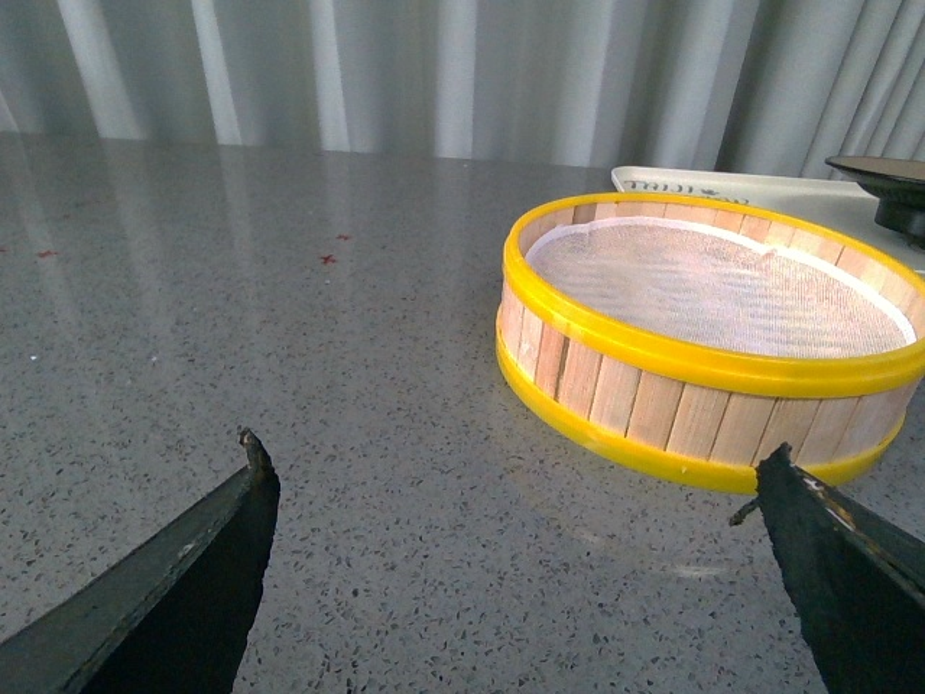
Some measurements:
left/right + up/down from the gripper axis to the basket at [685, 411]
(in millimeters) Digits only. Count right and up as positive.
(+82, -66)
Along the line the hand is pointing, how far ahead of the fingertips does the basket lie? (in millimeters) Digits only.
113
